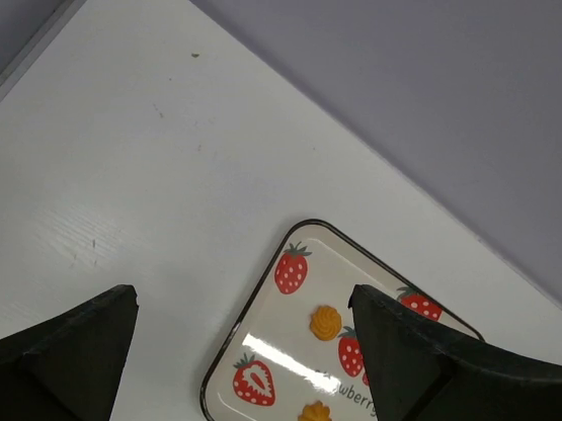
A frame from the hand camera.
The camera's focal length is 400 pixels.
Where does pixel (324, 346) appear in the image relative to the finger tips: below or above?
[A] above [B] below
B
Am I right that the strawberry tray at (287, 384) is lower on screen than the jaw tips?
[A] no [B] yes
B
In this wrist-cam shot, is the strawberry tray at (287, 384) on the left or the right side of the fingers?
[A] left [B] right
B
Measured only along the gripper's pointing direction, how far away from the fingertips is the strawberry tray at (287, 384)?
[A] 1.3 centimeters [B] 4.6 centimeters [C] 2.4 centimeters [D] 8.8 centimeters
D
